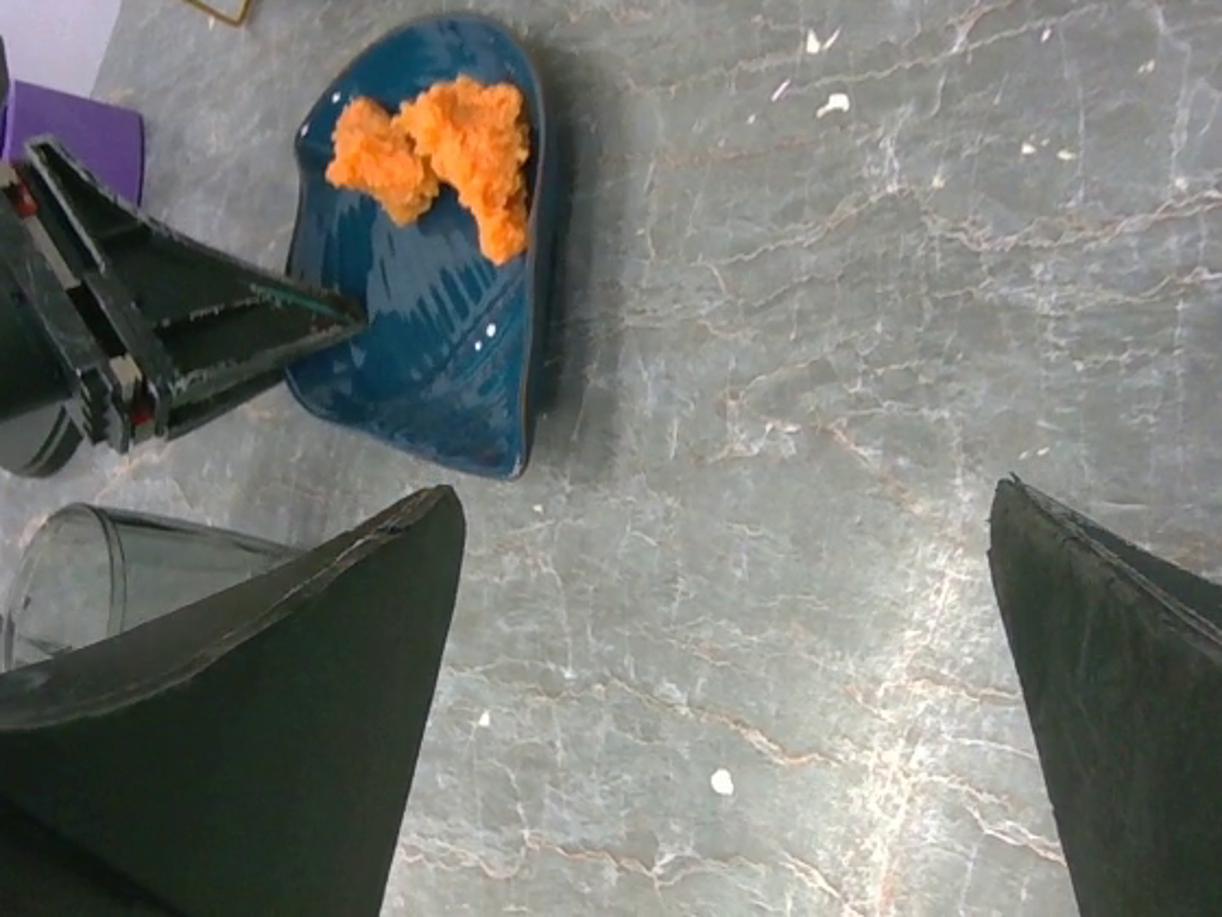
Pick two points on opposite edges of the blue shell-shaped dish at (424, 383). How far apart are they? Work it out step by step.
Physical size ≈ 16.8 cm
Edge pixels: (410, 451), (440, 18)
Size in pixels = √((440 − 410)² + (451 − 18)²) = 434 px
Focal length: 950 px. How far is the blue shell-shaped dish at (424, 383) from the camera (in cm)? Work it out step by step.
Distance = focal length × physical size ÷ size in pixels = 950 × 16.8 ÷ 434 = 36.8 cm
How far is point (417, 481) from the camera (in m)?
0.366
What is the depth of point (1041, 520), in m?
0.124
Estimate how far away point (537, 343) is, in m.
0.328
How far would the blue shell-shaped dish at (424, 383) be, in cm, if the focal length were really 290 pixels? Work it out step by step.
Distance = focal length × physical size ÷ size in pixels = 290 × 16.8 ÷ 434 = 11.2 cm
